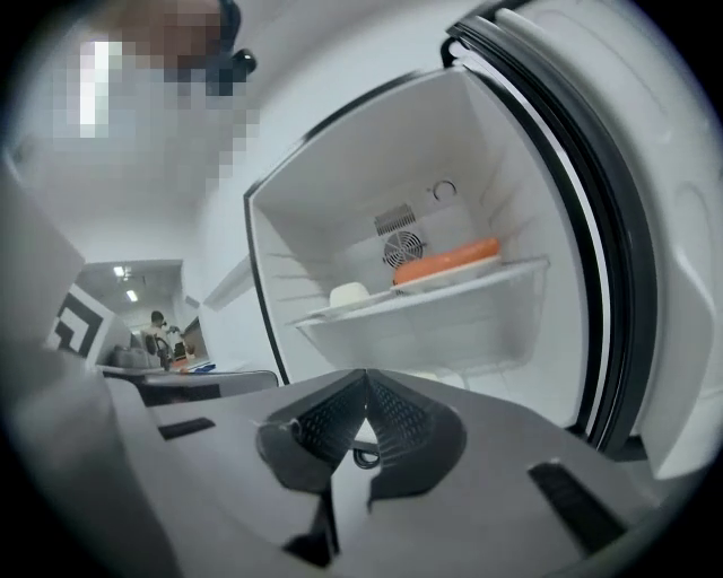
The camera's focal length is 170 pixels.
Seen from the camera, point (508,198) lies at a depth of 16.1 cm.
Seen from the camera, point (417,353) lies at a depth of 35.8 cm.
Seen from the camera, point (259,377) lies at a depth of 11.6 cm.
Seen from the camera, point (266,285) lies at a depth of 24.5 cm.
Seen from the camera, point (231,228) lies at a depth of 109.3 cm.
